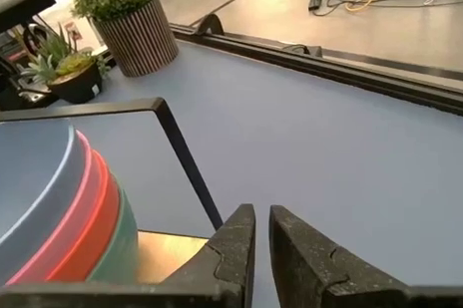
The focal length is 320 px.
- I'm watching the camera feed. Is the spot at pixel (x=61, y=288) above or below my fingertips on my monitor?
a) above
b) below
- b
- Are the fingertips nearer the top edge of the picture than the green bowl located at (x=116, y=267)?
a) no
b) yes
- b
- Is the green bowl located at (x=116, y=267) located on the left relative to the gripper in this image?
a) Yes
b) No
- a
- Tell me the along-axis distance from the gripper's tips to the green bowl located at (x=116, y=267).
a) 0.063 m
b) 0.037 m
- a
